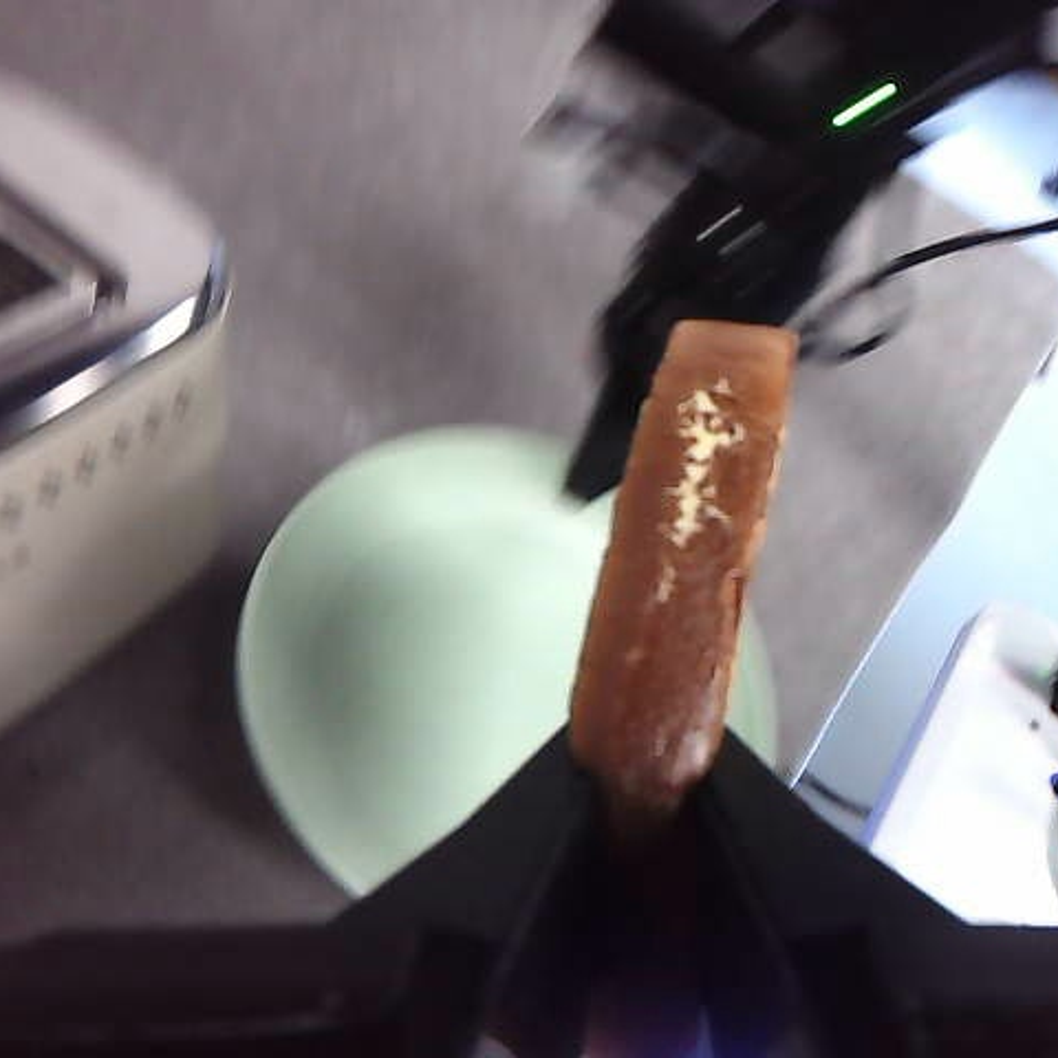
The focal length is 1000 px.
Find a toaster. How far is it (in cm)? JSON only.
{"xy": [76, 281], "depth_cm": 31.9}
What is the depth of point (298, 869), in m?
0.407
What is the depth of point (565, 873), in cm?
9.4
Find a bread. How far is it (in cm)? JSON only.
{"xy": [693, 501], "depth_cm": 10.6}
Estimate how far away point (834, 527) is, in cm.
61.5
